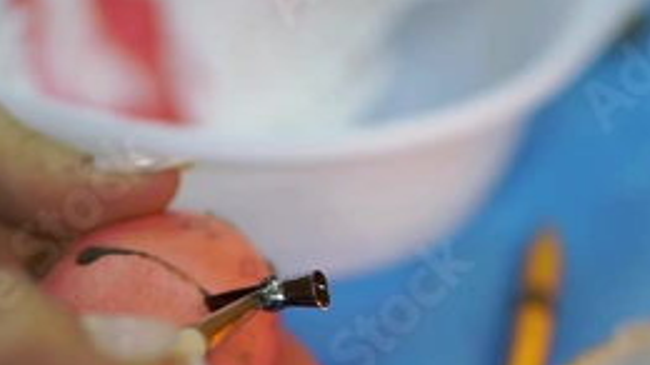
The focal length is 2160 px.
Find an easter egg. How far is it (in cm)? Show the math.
Location: (176, 293)
Opposite edges: (91, 233), (271, 363)
Apparent size = √((271 − 91)² + (363 − 233)²) = 222 px
Actual size ≈ 4.4 cm
Depth = focal length × actual size / apparent size = 2160 × 4.4 / 222 = 42.8 cm
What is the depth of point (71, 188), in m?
0.429
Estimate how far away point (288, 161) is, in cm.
48.0
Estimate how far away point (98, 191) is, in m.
0.430
